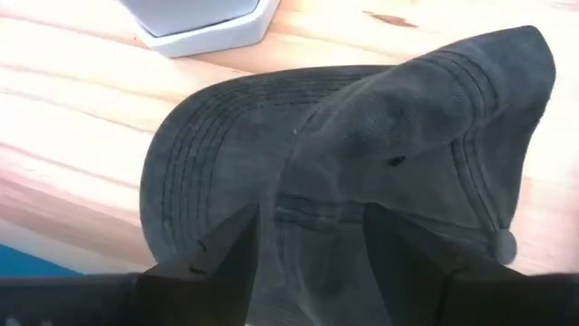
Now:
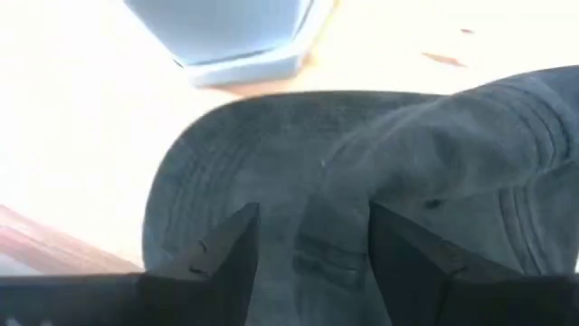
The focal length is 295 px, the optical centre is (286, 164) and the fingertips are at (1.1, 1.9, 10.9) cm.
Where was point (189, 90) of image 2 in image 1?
[161, 60]
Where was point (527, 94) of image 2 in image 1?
[462, 57]
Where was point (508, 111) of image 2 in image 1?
[446, 73]
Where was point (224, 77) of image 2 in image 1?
[193, 46]
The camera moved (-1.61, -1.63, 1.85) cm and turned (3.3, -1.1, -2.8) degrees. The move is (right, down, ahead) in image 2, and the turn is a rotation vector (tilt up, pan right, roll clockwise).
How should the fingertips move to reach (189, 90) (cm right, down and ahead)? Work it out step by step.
Same point in image 1: (161, 60)
Lens distortion: small
Corrected for the turn = (161, 60) rotated by (-3.3, 1.1, 2.8) degrees = (175, 74)
Shift in y = 74 - 90 = -16 px
Pixels from centre = 74 - 164 = -90 px
Depth = (focal length × move down - pixels from centre × move ahead) / shift = (295 × (-1.63) - (-90) × 1.85) / (-16) = (-480.85 - (-166.5)) / (-16) = -314.35 / (-16) = 19.6 cm
Right of the camera = (x - centre x) × depth / focal length = (189 - 286) × 19.6 / 295 = -6.4 cm
Down from the camera = (y - centre y) × depth / focal length = (90 - 164) × 19.6 / 295 = -4.9 cm
From the fingertips = (right, down, depth) - fingertips = (-6.4, -4.9, 19.6) - (1.1, 1.9, 10.9) = (-7.5, -6.8, 8.7) cm
Is that point where the fingertips would close? no
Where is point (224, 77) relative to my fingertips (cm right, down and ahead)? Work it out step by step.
Same point in image 1: (193, 46)
Lens distortion: small
Corrected for the turn = (193, 46) rotated by (-3.3, 1.1, 2.8) degrees = (206, 62)
Shift in x = 206 - 224 = -18 px
Pixels from centre = 206 - 286 = -80 px
Depth = (focal length × move right - pixels from centre × move ahead) / shift = (295 × (-1.61) - (-80) × 1.85) / (-18) = (-474.95 - (-148)) / (-18) = -326.95 / (-18) = 18.2 cm
Right of the camera = (x - centre x) × depth / focal length = (224 - 286) × 18.2 / 295 = -3.8 cm
Down from the camera = (y - centre y) × depth / focal length = (77 - 164) × 18.2 / 295 = -5.4 cm
From the fingertips = (right, down, depth) - fingertips = (-3.8, -5.4, 18.2) - (1.1, 1.9, 10.9) = (-4.9, -7.3, 7.3) cm
Is that point where the fingertips would close? no
